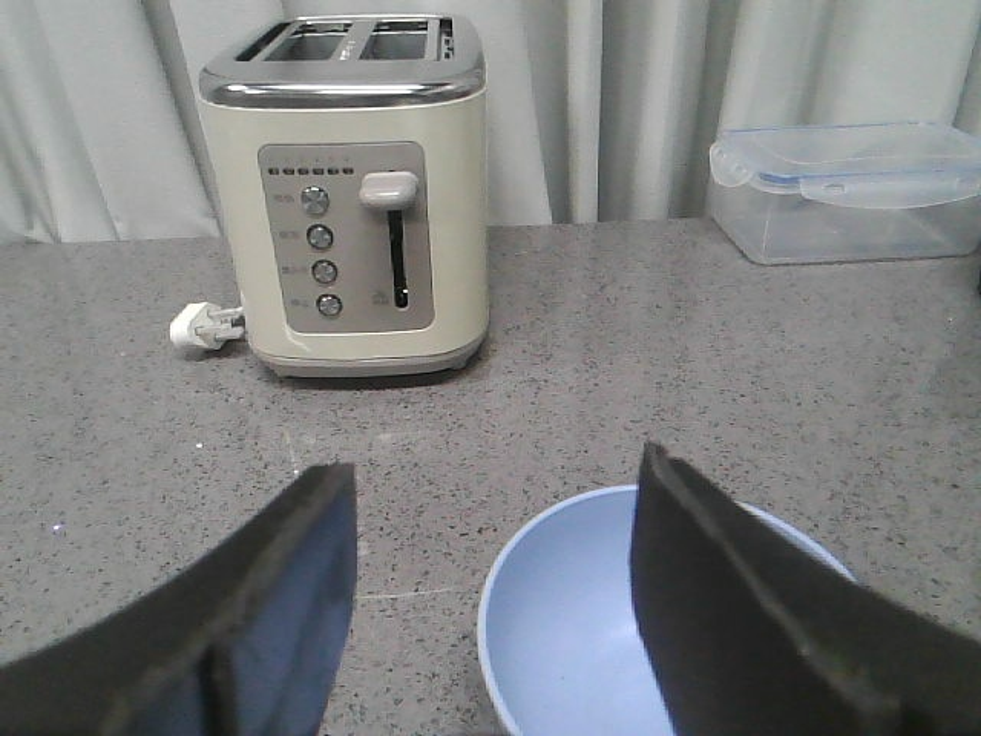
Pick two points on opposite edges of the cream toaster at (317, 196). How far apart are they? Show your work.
Actual span ≈ 14.2 cm
Edge pixels: (219, 199), (485, 192)
Apparent span = √((485 - 219)² + (199 - 192)²) = 266 px
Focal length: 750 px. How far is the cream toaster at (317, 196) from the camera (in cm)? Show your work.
Depth = focal length × actual span / apparent span = 750 × 14.2 / 266 = 40.0 cm
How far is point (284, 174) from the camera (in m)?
0.382
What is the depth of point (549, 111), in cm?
65.3
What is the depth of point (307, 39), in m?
0.479
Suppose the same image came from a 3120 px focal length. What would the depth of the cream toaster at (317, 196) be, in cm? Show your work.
Depth = focal length × actual span / apparent span = 3120 × 14.2 / 266 = 166.6 cm
